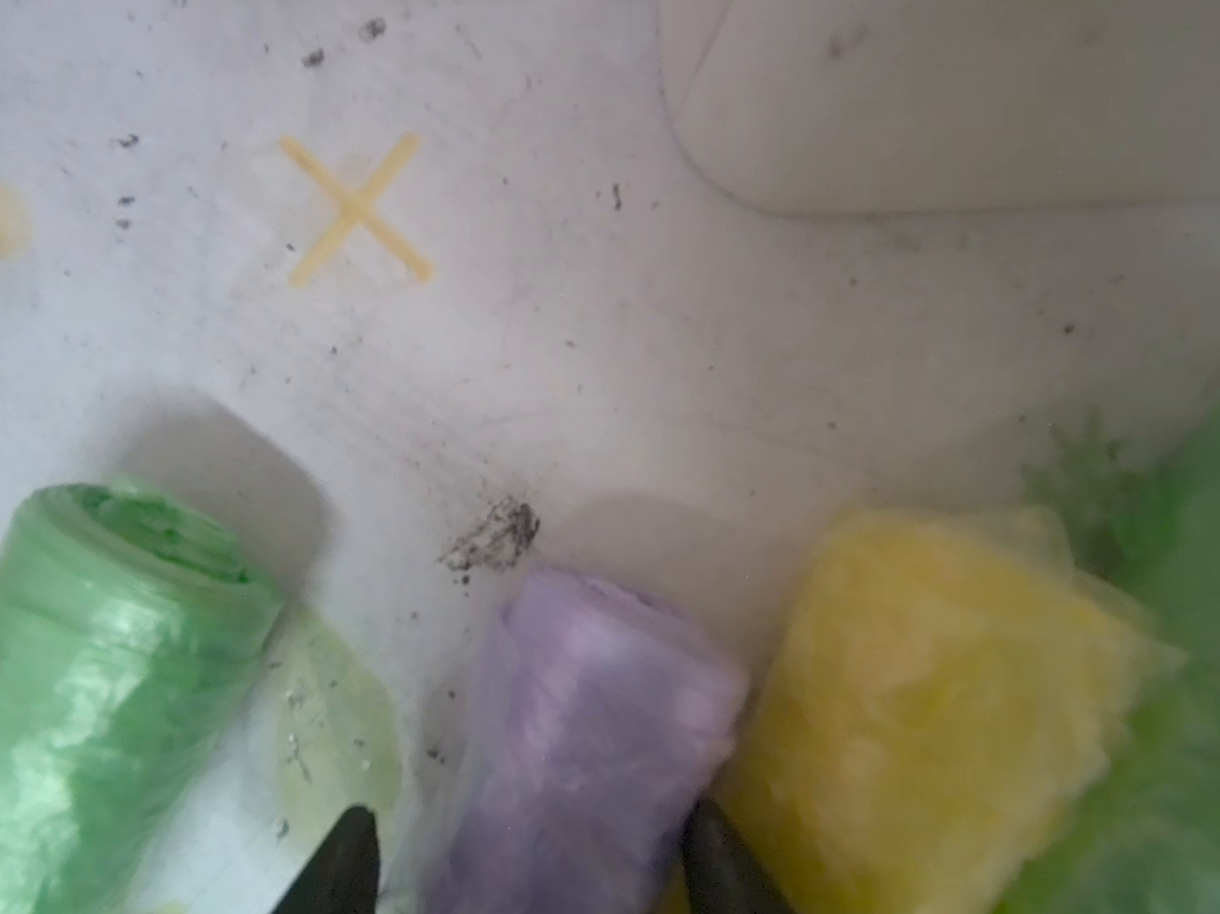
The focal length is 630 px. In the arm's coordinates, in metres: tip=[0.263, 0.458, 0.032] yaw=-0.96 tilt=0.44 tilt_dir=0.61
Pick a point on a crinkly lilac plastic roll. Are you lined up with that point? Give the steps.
Crinkly lilac plastic roll: pixel (577, 739)
Spot straight below the gripper: (531, 831)
Gap right in the picture ≈ 0.006 m
Gap up in the picture ≈ 0.019 m
Picture right, in the arm's axes = (cos(yaw), sin(yaw)) = (cos(-0.96), sin(-0.96)) = (0.574, -0.819)
Picture up, in the arm's axes = (-sin(yaw), cos(yaw)) = (0.819, 0.574)
Move = gap right × picture right + gap up × picture up = 0.006 × (0.574, -0.819) + 0.019 × (0.819, 0.574) = (0.019, 0.006) m
New position = tip + move = (0.263, 0.458) + (0.019, 0.006) = (0.282, 0.464) m
Length of the move = √(0.019² + 0.006²) = 0.01992 m
Lined up (within 0.02 m)? 0.01992 < 0.02, so yes
